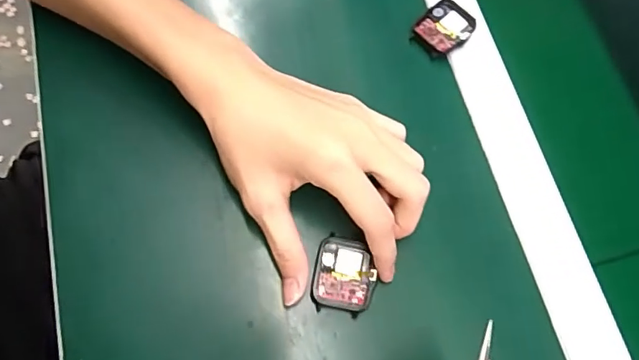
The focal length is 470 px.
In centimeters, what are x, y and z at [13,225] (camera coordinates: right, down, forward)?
(-30.1, 4.5, 45.9)

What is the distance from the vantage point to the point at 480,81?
352 millimetres

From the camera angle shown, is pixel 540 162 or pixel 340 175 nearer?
pixel 340 175

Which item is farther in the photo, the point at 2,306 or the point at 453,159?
the point at 2,306

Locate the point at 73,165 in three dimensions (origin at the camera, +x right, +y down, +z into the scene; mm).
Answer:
(-160, -10, 305)

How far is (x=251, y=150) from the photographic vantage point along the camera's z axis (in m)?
0.26

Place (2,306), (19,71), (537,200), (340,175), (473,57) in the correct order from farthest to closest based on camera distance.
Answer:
(19,71) > (2,306) > (473,57) > (537,200) > (340,175)

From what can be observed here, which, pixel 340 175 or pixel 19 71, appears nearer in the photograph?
pixel 340 175

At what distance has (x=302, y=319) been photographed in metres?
0.29

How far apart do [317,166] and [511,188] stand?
0.495 feet

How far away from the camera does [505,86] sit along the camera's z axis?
0.35 m

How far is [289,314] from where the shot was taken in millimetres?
294

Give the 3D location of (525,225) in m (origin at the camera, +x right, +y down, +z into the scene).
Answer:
(0.140, 0.031, 0.320)

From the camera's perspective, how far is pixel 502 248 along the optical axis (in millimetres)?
321

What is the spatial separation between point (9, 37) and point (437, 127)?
3.993 ft

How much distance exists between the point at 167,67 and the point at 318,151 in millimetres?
110

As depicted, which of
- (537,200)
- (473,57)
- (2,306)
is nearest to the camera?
(537,200)

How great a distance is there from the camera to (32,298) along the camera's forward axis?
462 millimetres

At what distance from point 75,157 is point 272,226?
14.1 cm

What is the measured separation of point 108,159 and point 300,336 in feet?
0.56

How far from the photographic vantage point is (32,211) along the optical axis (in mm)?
468

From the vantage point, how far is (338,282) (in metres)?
0.29

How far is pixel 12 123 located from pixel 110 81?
3.143 ft
